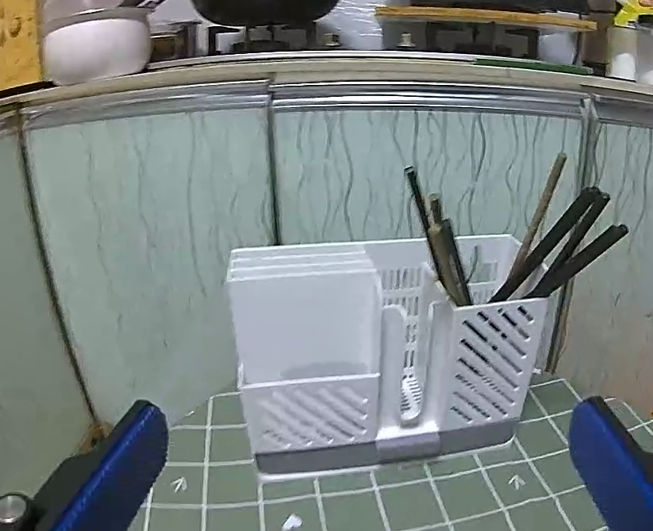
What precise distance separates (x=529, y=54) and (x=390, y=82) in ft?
1.437

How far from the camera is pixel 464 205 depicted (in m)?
0.677

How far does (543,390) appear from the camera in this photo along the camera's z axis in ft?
1.591

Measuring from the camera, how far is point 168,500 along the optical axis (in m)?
0.368

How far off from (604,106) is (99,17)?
0.757m

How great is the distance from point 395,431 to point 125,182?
569mm

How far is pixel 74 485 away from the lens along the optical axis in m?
0.076

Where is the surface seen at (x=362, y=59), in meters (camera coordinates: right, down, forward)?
(0.047, -0.287, 0.636)

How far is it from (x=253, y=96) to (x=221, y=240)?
0.224 meters

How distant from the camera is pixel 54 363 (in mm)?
834

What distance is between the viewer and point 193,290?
0.785m

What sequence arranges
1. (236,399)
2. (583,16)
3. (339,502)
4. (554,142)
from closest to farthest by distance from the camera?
(339,502) → (236,399) → (554,142) → (583,16)

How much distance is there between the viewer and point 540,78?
58.8cm

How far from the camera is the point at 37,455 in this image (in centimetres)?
75.1

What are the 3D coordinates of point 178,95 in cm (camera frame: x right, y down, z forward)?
(-21.7, -24.5, 65.6)

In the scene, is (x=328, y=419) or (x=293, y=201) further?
(x=293, y=201)

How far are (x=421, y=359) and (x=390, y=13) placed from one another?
2.028 feet

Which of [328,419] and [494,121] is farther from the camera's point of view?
[494,121]

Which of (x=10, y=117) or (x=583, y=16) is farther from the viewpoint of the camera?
(x=583, y=16)

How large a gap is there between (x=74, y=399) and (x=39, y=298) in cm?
24.0

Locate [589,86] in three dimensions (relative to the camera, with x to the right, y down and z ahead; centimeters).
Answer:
(36.3, -25.4, 58.0)

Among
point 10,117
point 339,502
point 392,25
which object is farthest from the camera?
point 392,25

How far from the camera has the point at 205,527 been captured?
34.5cm
